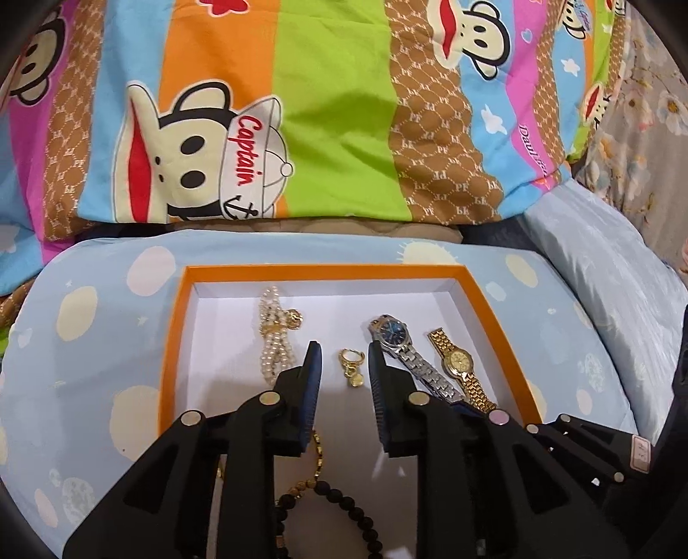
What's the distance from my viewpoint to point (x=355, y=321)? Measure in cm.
17.8
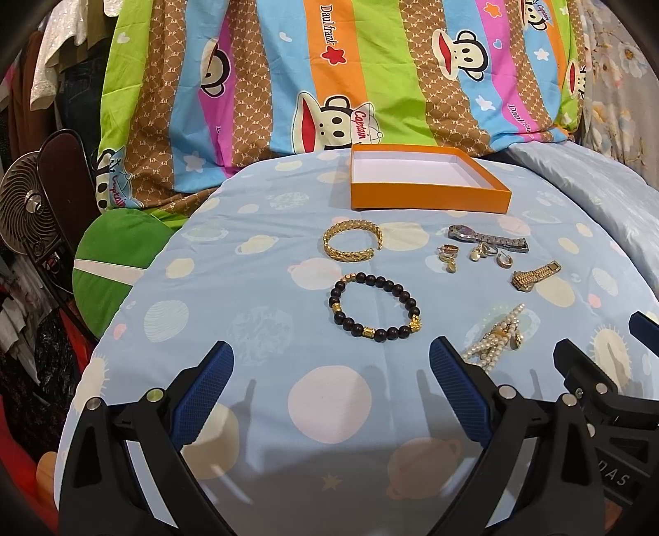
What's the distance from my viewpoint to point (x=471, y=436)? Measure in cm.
6.4
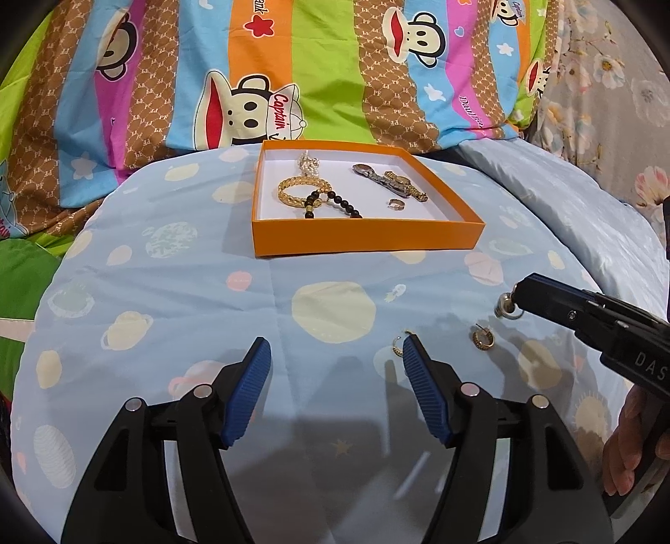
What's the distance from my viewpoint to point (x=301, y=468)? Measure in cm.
9.6
